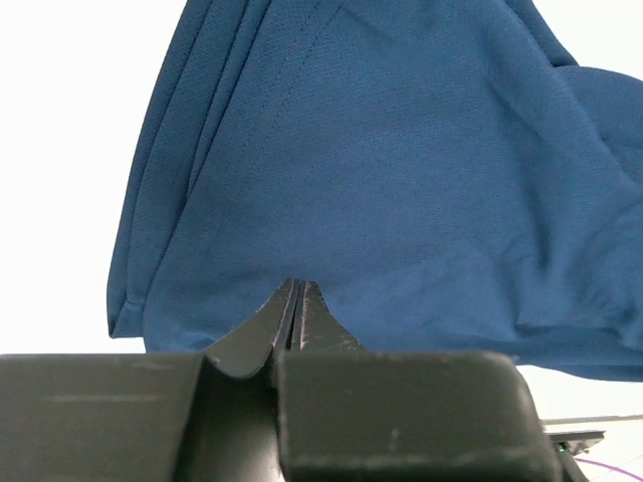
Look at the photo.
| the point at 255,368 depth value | 67 millimeters |
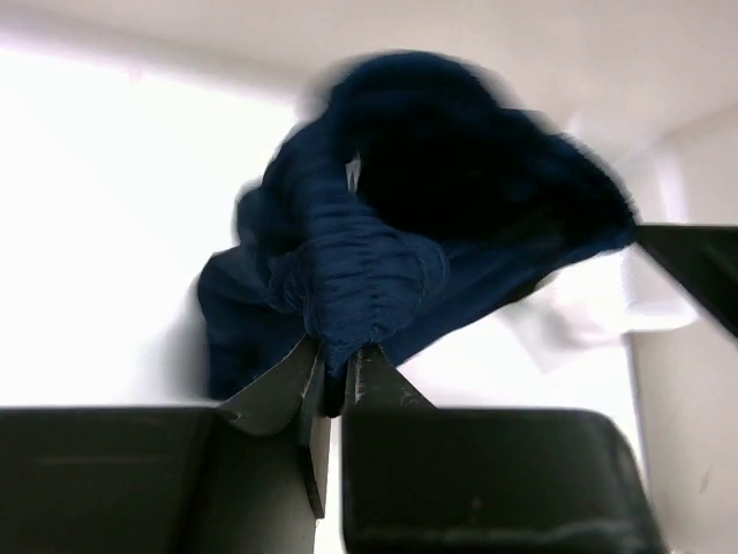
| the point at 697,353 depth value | 780 millimeters |
